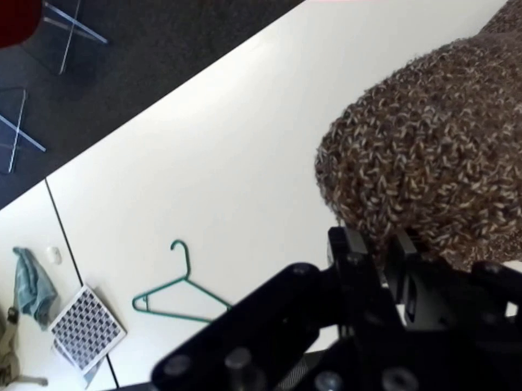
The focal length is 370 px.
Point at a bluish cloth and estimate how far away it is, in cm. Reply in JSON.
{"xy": [34, 288], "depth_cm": 127.8}
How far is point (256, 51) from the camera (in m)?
0.869
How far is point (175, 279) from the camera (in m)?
1.046
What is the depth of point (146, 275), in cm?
109.3
